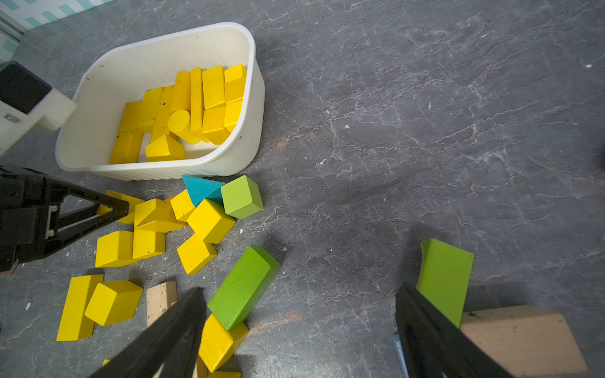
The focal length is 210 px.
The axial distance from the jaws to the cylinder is 19.4 cm.
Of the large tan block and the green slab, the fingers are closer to the green slab.
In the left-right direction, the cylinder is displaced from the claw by 14.4 cm to the left.
